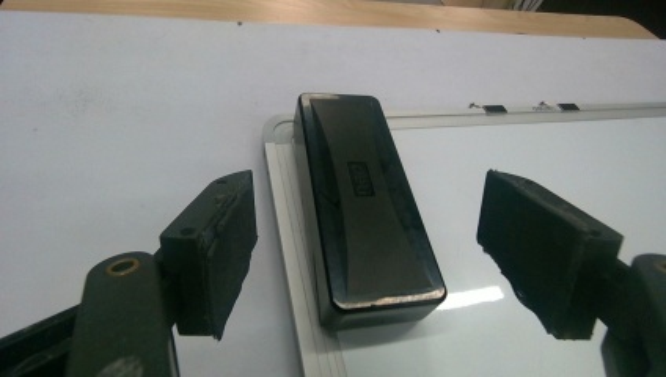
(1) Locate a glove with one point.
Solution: I don't see any glove in this image.
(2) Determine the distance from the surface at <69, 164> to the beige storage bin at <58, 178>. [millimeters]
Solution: I can't answer that: there isn't a beige storage bin in the photo.
